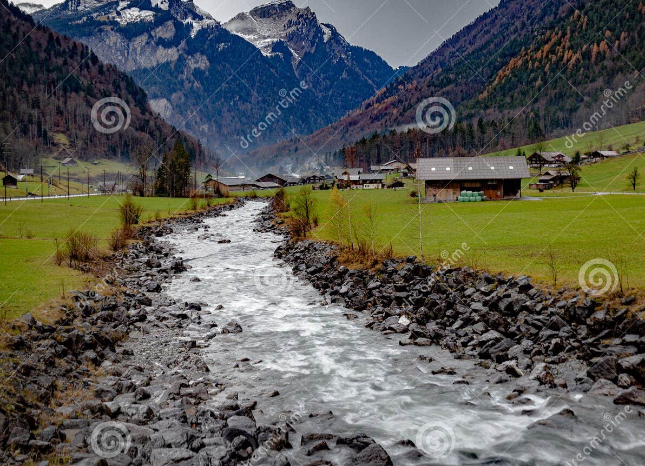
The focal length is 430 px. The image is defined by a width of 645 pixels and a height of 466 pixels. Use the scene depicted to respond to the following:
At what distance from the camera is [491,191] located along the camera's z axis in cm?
7472

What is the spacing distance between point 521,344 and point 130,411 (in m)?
12.0

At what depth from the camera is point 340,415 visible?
12026mm

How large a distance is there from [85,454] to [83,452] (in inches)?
5.8

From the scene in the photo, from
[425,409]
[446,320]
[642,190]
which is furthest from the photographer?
[642,190]

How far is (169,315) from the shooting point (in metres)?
21.0

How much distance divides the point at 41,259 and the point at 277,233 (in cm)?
2948

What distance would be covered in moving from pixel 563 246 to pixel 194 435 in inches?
859

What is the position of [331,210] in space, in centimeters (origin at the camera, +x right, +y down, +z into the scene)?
(93, -212, 4040)

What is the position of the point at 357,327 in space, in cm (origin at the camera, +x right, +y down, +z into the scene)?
(160, 418, 1942)

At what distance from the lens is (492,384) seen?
510 inches

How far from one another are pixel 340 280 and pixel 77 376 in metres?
15.4

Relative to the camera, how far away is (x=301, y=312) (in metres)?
22.4

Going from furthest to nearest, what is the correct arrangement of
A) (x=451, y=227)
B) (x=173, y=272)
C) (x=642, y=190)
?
(x=642, y=190)
(x=451, y=227)
(x=173, y=272)

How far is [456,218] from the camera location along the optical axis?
1746 inches

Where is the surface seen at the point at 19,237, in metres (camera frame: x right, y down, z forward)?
(-23.84, 0.29, 36.27)

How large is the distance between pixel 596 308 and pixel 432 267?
918 centimetres

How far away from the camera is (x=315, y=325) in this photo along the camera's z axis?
20084 millimetres

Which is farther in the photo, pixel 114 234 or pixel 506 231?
pixel 114 234

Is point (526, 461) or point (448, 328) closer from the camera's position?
point (526, 461)

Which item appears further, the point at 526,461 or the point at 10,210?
the point at 10,210

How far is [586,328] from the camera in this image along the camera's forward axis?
14008 mm

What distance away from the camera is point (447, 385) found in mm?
13190
